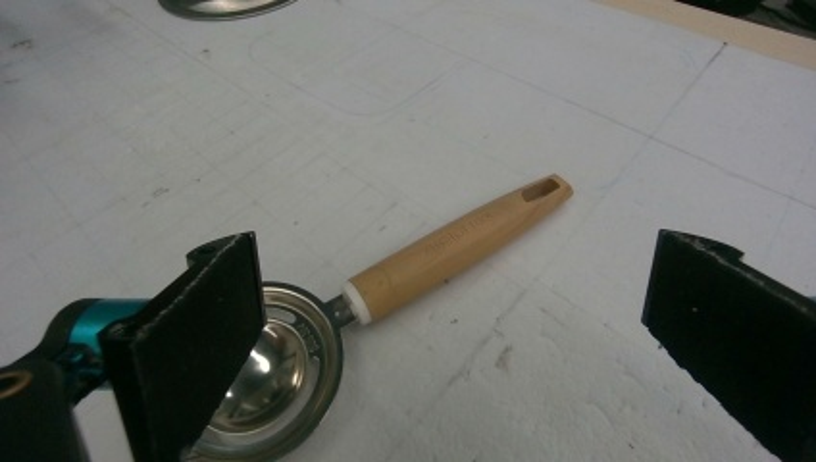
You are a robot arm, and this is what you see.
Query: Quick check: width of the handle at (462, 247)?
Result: 2.2 centimeters
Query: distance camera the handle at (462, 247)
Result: 18.1 centimeters
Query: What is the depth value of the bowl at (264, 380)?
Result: 14.9 centimeters
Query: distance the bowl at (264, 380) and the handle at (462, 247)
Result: 9.4 centimeters
